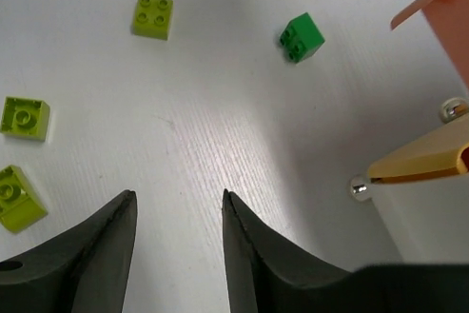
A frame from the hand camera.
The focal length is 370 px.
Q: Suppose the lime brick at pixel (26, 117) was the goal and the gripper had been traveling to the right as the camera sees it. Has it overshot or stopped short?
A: overshot
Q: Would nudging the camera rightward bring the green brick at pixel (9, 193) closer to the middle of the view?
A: no
